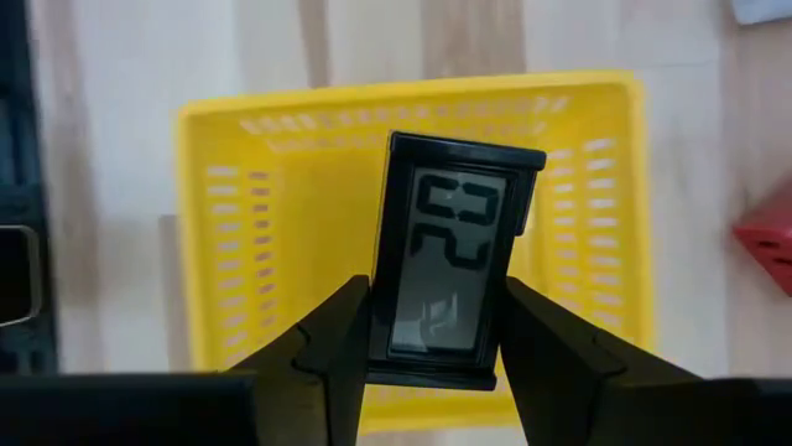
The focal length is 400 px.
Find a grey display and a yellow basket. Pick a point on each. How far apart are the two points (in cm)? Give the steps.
Grey display: pixel (458, 197), depth ~ 8.9 cm
Yellow basket: pixel (281, 153), depth ~ 17.3 cm
Difference across the image ~ 6.9 cm
Depth difference = 17.3 - 8.9 = 8.4 cm
Straight-line distance = sqrt(difference across the image**2 + depth difference**2) = sqrt(6.9**2 + 8.4**2) = 10.9 cm
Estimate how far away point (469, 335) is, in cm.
9.5
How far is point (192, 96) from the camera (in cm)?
18.7
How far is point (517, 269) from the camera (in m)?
0.184
